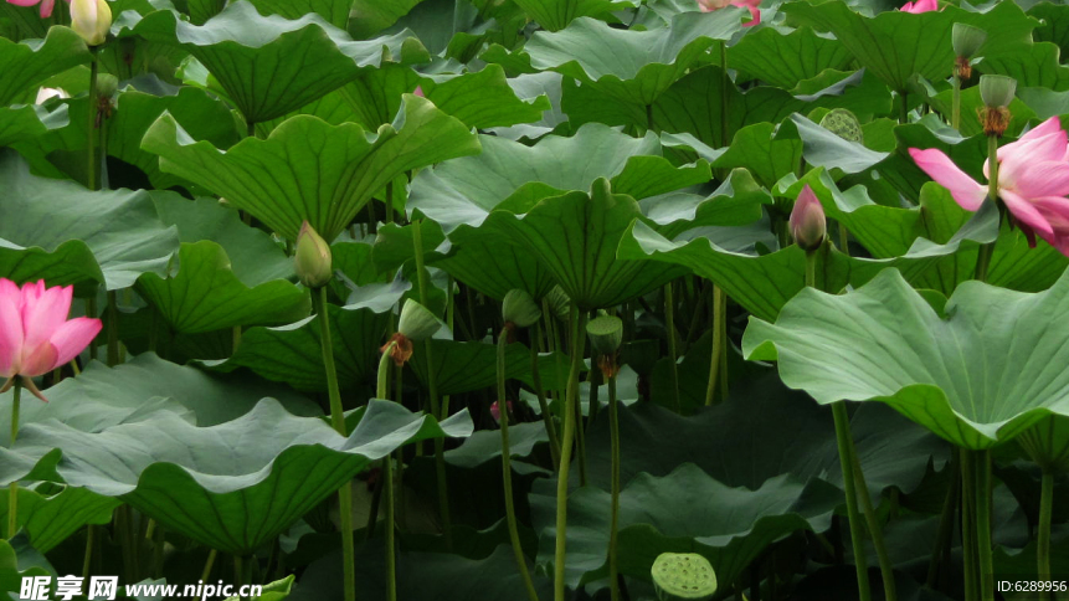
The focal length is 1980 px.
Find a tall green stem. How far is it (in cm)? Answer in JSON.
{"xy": [92, 119], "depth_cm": 304.7}
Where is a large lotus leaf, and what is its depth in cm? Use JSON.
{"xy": [983, 353], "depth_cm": 231.1}
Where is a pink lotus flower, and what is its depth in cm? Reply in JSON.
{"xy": [1031, 184], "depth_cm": 236.2}
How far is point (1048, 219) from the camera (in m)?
2.375
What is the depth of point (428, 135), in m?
2.679
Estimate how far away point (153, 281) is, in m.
2.741
